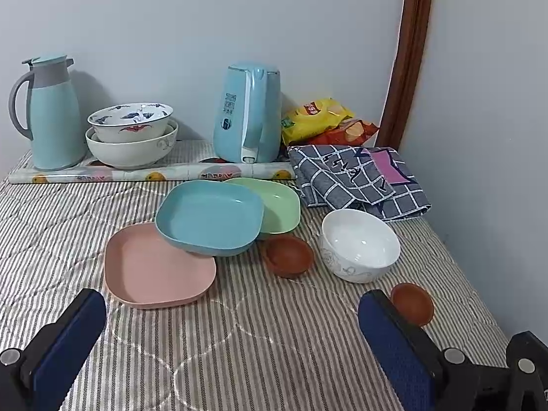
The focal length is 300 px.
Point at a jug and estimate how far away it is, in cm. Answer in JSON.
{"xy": [247, 133], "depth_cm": 53.6}
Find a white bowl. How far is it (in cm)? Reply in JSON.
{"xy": [359, 248], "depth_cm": 43.1}
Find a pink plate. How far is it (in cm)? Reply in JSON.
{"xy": [145, 272], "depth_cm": 38.8}
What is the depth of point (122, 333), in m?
0.312
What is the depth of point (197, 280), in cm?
38.1
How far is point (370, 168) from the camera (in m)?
0.570
